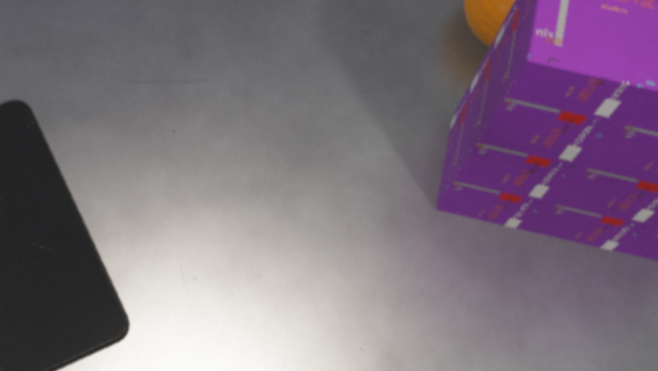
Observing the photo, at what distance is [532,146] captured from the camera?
0.655m

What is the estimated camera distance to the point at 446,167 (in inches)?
29.88

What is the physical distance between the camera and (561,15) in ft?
1.906

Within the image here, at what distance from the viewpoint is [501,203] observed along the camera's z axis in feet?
2.411

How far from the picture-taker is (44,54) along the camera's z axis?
0.770m

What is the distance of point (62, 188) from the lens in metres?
0.735

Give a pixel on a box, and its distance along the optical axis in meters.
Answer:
[657, 107], 0.589 meters

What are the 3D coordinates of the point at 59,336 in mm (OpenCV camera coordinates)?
(-149, 83, 707)

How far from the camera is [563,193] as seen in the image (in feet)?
2.310

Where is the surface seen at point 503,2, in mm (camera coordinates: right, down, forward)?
(100, -106, 755)

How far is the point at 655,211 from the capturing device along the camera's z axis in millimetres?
702

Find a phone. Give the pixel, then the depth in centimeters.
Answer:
(17, 242), 72.1 centimeters
